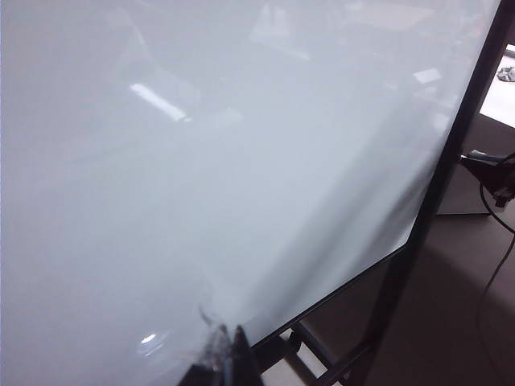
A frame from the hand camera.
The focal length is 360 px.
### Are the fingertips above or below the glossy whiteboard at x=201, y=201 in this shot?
below

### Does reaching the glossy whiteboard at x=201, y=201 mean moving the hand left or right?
left

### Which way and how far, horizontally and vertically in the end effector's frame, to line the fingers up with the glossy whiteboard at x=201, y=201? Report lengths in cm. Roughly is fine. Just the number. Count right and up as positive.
-5, -8

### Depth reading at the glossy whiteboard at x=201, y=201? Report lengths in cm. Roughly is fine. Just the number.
33

